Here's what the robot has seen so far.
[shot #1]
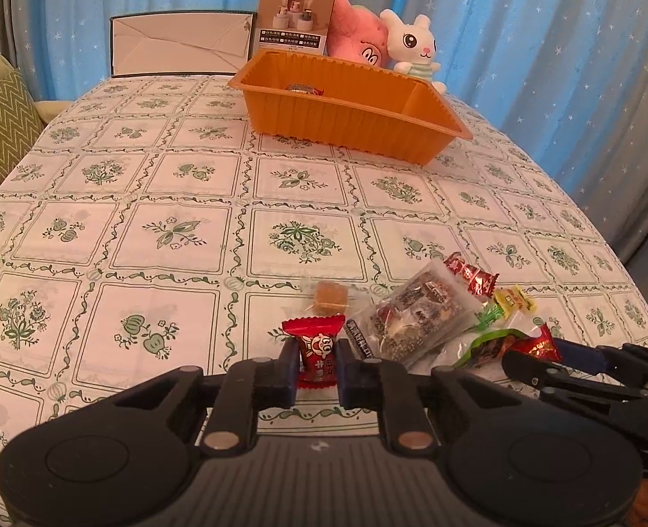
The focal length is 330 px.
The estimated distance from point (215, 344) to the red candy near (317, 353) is 7 cm.
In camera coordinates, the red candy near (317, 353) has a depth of 14 cm.
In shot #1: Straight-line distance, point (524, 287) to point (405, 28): 53 cm.
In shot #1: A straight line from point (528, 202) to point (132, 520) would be 49 cm long.
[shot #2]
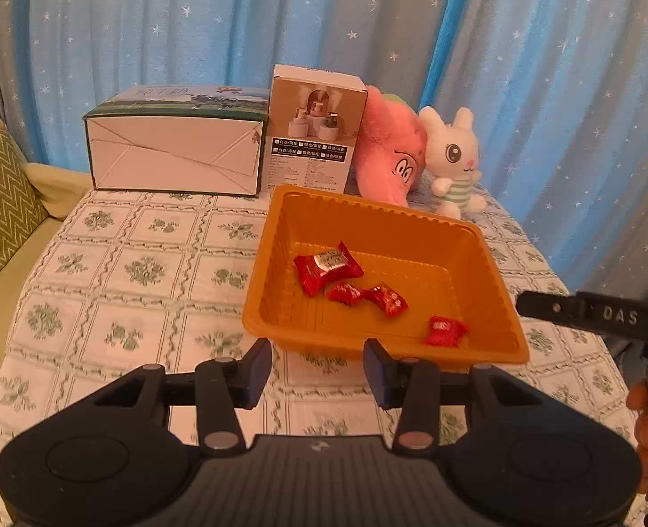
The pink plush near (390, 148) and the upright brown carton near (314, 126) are 13 cm apart.
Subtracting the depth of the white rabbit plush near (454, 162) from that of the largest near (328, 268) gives -12 cm.
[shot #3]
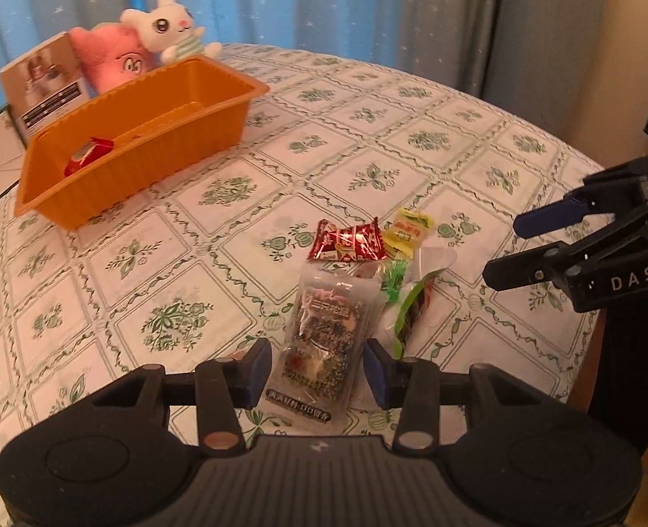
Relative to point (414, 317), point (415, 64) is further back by 86 cm.
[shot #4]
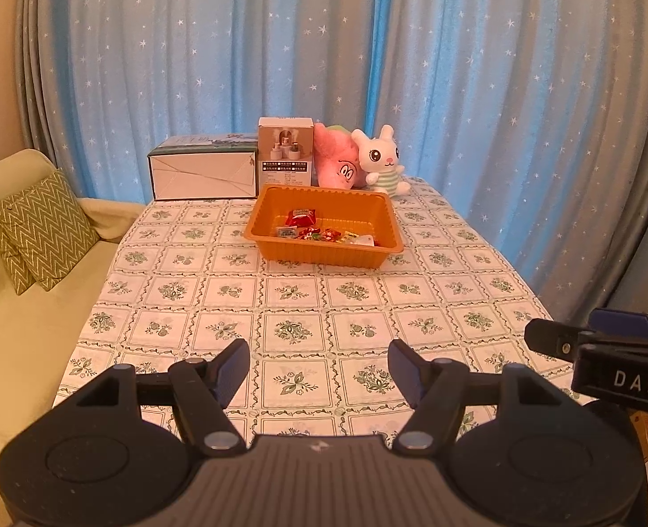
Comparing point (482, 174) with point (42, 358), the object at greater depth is point (482, 174).
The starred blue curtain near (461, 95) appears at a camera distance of 90 cm.
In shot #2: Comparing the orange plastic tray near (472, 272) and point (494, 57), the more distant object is point (494, 57).
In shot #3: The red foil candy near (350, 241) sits 23 cm from the camera.
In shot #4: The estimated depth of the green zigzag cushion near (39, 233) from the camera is 89 cm.
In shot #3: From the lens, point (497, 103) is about 110 cm away.
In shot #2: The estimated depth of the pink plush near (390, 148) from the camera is 49 cm.
